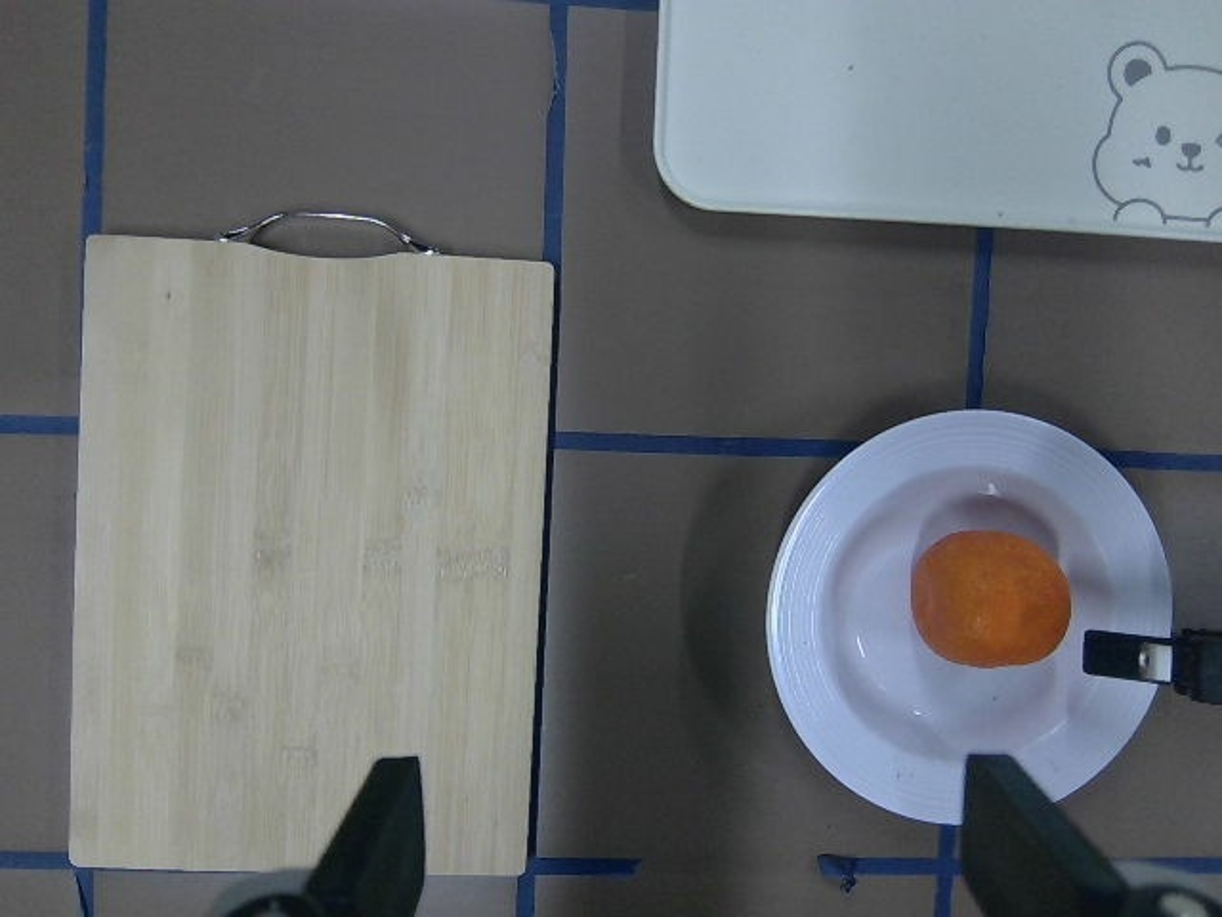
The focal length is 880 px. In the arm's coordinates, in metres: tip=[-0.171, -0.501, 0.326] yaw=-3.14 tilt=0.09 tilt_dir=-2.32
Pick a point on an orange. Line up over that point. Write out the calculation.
Orange: at (990, 593)
Spot straight below the gripper: (603, 541)
Gap right in the picture ≈ 0.187 m
Gap up in the picture ≈ -0.020 m
Picture right, in the arm's axes = (cos(yaw), sin(yaw)) = (cos(-3.14), sin(-3.14)) = (-1.000, -0.002)
Picture up, in the arm's axes = (-sin(yaw), cos(yaw)) = (0.002, -1.000)
Move = gap right × picture right + gap up × picture up = 0.187 × (-1.000, -0.002) + (-0.020) × (0.002, -1.000) = (-0.187, 0.020) m
New position = tip + move = (-0.171, -0.501) + (-0.187, 0.020) = (-0.358, -0.481) m
Distance to move = √((-0.187)² + 0.020²) = 0.188 m
Lined up to begin with (within 0.02 m)? 0.188 ≥ 0.02, so no
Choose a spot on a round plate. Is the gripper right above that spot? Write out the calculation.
Round plate: at (888, 715)
Spot straight below the gripper: (603, 541)
Gap right in the picture ≈ 0.157 m
Gap up in the picture ≈ -0.098 m
Picture right, in the arm's axes = (cos(yaw), sin(yaw)) = (cos(-3.14), sin(-3.14)) = (-1.000, -0.002)
Picture up, in the arm's axes = (-sin(yaw), cos(yaw)) = (0.002, -1.000)
Move = gap right × picture right + gap up × picture up = 0.157 × (-1.000, -0.002) + (-0.098) × (0.002, -1.000) = (-0.157, 0.098) m
New position = tip + move = (-0.171, -0.501) + (-0.157, 0.098) = (-0.328, -0.403) m
Distance to move = √((-0.157)² + 0.098²) = 0.185 m
Lined up (within 0.02 m)? 0.185 ≥ 0.02, so no
